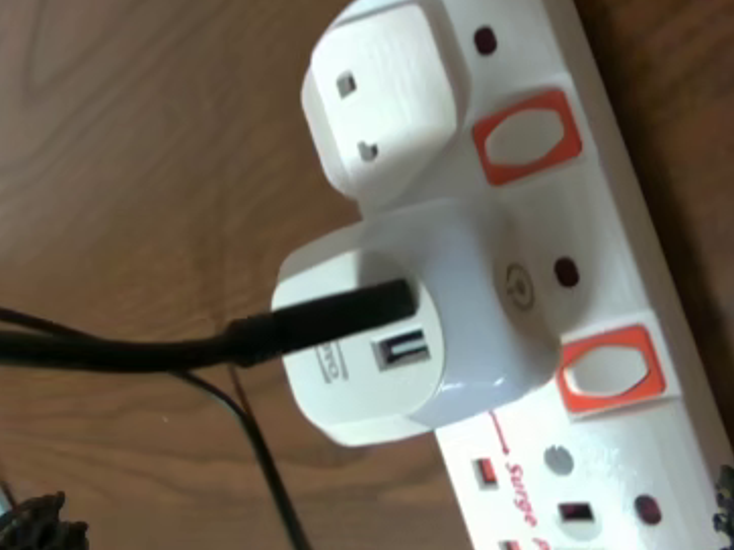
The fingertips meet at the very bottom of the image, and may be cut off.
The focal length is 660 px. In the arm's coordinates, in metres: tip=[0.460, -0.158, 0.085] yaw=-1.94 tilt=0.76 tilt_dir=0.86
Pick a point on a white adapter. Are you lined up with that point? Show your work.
White adapter: at (424, 372)
Going straight down, the gripper lands at: (582, 402)
Error right in the image ≈ -0.018 m
Error up in the image ≈ 0.011 m
Image right, in the arm's axes = (cos(yaw), sin(yaw)) = (cos(-1.94), sin(-1.94)) = (-0.361, -0.933)
Image up, in the arm's axes = (-sin(yaw), cos(yaw)) = (0.933, -0.361)
Move = error right × image right + error up × image up = -0.018 × (-0.361, -0.933) + 0.011 × (0.933, -0.361) = (0.017, 0.013) m
Target = tip + move = (0.460, -0.158) + (0.017, 0.013) = (0.477, -0.145) m
Distance to move = √(0.017² + 0.013²) = 0.021 m
Lined up (within 0.02 m)? 0.021 ≥ 0.02, so no
